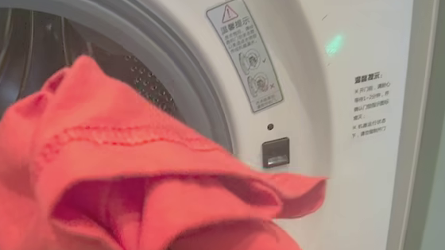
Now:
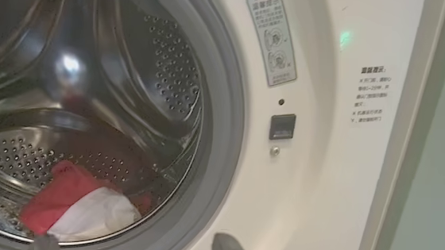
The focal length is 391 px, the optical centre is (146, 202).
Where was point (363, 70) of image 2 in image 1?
[357, 79]
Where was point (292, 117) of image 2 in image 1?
[285, 141]
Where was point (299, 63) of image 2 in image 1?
[283, 83]
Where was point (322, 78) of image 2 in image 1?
[312, 94]
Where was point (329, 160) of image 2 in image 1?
[334, 182]
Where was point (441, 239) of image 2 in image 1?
out of view
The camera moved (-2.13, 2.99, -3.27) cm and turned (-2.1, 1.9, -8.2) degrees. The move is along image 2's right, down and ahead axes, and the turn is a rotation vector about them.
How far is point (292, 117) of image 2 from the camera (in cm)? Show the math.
In image 1: (285, 141)
Lens distortion: small
Corrected for the turn = (285, 141) rotated by (2.1, -1.9, 8.2) degrees = (280, 147)
Parallax in y = 147 − 117 = 30 px
Pixels from centre = 147 − 202 = -55 px
Depth = (focal length × move down − pixels from centre × move ahead) / parallax = (391 × 2.99 − (-55) × (-3.27)) / 30 = (1169.09 − 179.85) / 30 = 989.24 / 30 = 33.0 cm
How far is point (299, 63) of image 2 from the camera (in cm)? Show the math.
In image 1: (283, 83)
Lens distortion: small
Corrected for the turn = (283, 83) rotated by (2.1, -1.9, 8.2) degrees = (287, 89)
Parallax in y = 89 − 63 = 26 px
Pixels from centre = 89 − 202 = -113 px
Depth = (focal length × move down − pixels from centre × move ahead) / parallax = (391 × 2.99 − (-113) × (-3.27)) / 26 = (1169.09 − 369.51) / 26 = 799.58 / 26 = 30.8 cm
